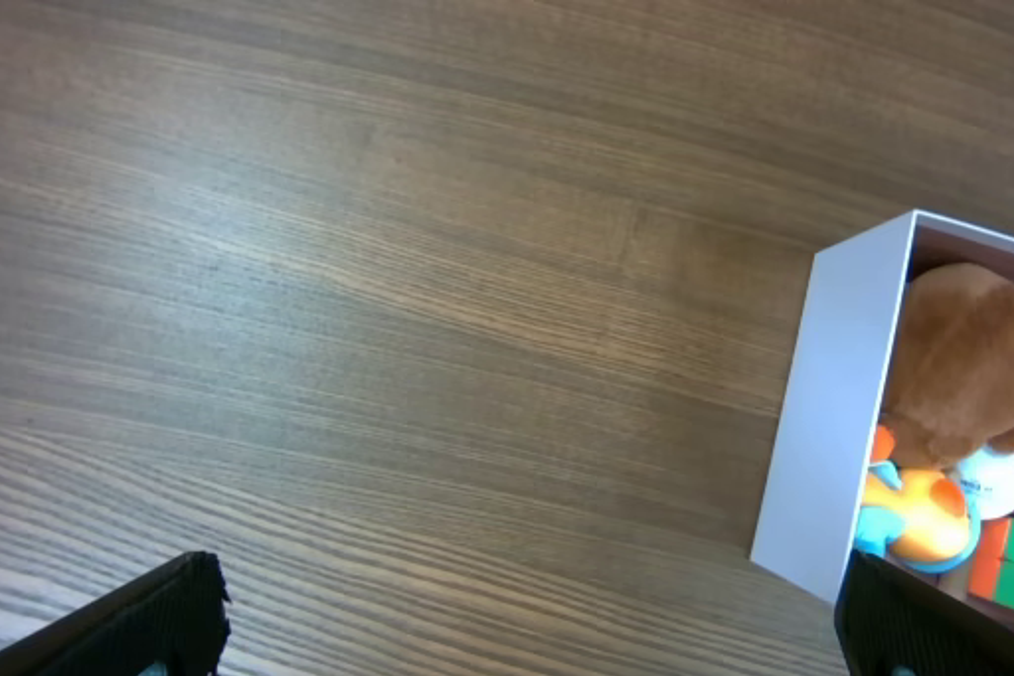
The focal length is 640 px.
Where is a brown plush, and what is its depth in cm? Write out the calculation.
Pixel: (983, 366)
Edge pixels: (968, 455), (1004, 278)
Apparent size = sqrt((1004 - 968)**2 + (455 - 278)**2) = 181 px
Actual size ~ 9.1 cm
Depth = focal length * actual size / apparent size = 640 * 9.1 / 181 = 32.2 cm
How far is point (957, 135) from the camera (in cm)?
41.4
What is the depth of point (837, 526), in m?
0.300
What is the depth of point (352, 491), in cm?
36.1
